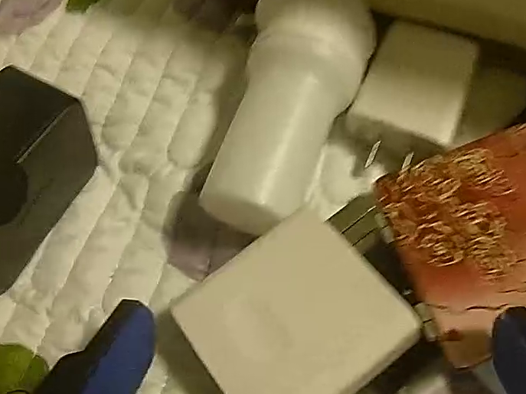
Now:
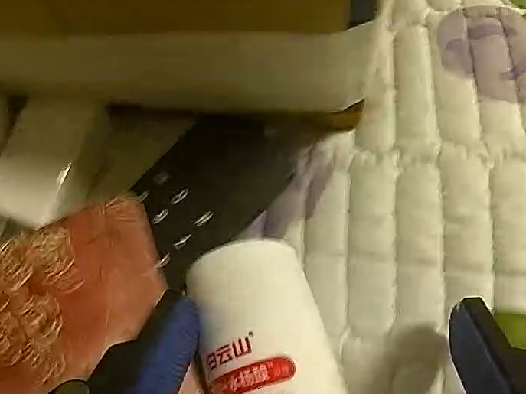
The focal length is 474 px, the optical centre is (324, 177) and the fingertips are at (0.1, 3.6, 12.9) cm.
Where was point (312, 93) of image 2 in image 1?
out of view
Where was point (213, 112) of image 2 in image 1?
out of view
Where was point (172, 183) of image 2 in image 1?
out of view
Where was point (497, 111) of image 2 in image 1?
out of view
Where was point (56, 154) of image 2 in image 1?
[443, 77]
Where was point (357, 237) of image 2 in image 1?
out of view
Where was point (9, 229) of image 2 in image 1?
[384, 146]
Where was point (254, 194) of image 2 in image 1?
out of view
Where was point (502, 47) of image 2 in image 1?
out of view
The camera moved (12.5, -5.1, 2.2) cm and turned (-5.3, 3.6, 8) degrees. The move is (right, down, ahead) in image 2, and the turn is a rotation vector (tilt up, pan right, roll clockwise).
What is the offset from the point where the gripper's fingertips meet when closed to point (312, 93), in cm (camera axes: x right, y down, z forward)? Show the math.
In image 1: out of view, so can't triangulate
Estimated depth: about 13.8 cm
Right of the camera = (x - centre x) * depth / focal length = (312 - 324) * 13.8 / 474 = -0.3 cm
Down from the camera = (y - centre y) * depth / focal length = (93 - 177) * 13.8 / 474 = -2.4 cm
Offset = (right, down, depth) - fingertips = (-0.3, -2.4, 13.8) - (0.1, 3.6, 12.9) = (-0.4, -6.0, 0.9) cm
Between the fingers? no
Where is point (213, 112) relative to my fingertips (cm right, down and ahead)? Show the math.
In image 1: out of view, so can't triangulate
Estimated depth: about 15.5 cm
Right of the camera = (x - centre x) * depth / focal length = (213 - 324) * 15.5 / 474 = -3.6 cm
Down from the camera = (y - centre y) * depth / focal length = (112 - 177) * 15.5 / 474 = -2.1 cm
Offset = (right, down, depth) - fingertips = (-3.6, -2.1, 15.5) - (0.1, 3.6, 12.9) = (-3.7, -5.7, 2.6) cm
Between the fingers? no
